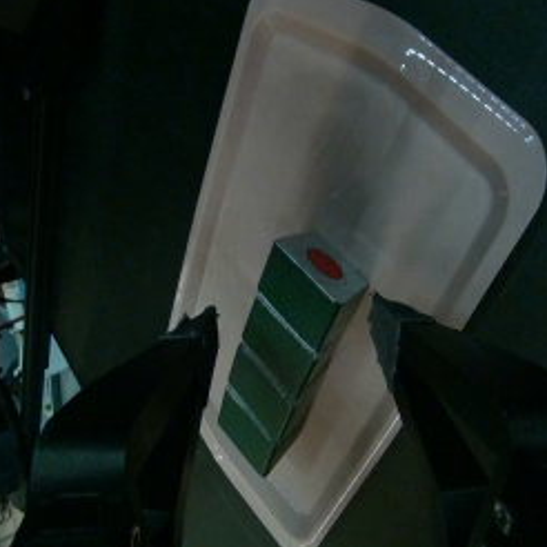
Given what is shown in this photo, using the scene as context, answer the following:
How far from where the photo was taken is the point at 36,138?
0.321 m

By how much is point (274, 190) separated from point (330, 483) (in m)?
0.121

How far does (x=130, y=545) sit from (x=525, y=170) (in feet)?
0.465

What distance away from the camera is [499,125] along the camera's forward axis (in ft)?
0.393

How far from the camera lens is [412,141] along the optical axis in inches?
5.49

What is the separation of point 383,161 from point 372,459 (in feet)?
0.346

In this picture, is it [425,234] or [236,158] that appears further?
[236,158]

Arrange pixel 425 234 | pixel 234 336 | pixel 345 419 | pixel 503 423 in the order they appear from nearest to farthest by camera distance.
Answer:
pixel 503 423
pixel 425 234
pixel 345 419
pixel 234 336

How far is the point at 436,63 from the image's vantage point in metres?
0.128

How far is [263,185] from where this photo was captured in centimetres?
18.8

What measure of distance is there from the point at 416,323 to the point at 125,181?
0.237m

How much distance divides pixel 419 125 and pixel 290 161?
2.47 inches

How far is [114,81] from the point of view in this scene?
26.6 cm

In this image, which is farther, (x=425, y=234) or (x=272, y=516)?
(x=272, y=516)

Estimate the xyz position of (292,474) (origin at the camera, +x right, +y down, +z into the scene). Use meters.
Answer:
(0.011, 0.088, 0.202)

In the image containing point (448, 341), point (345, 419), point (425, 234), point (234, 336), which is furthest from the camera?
point (234, 336)

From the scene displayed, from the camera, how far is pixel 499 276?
129 millimetres

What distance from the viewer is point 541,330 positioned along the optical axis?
0.402 ft

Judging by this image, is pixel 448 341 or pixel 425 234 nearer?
pixel 448 341

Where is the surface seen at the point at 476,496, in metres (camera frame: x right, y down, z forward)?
(0.059, 0.049, 0.099)

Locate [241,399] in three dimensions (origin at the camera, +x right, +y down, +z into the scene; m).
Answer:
(-0.016, 0.046, 0.170)

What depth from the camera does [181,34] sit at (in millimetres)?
216

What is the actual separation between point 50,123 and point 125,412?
31.5 centimetres
